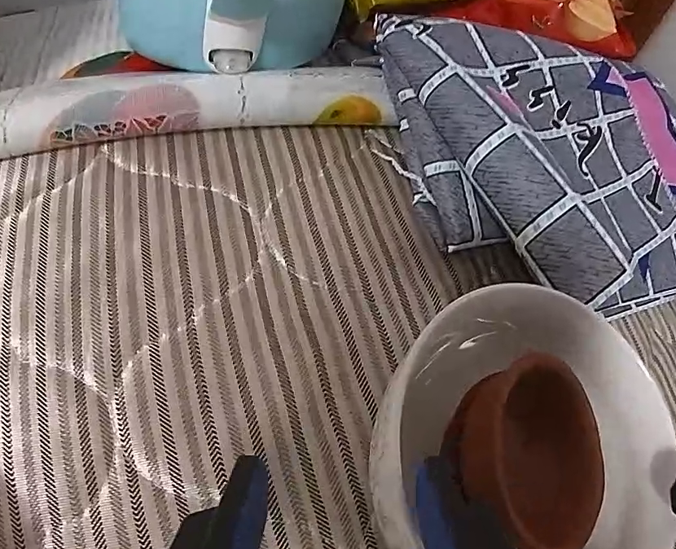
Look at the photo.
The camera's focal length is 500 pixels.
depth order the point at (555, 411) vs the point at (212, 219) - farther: point at (212, 219)
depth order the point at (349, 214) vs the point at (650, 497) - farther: point at (349, 214)
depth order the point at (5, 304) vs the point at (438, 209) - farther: point at (438, 209)
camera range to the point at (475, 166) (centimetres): 22.6
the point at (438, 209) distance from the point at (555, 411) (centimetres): 12.4
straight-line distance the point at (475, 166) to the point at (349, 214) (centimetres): 6.6
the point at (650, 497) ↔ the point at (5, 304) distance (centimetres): 26.9
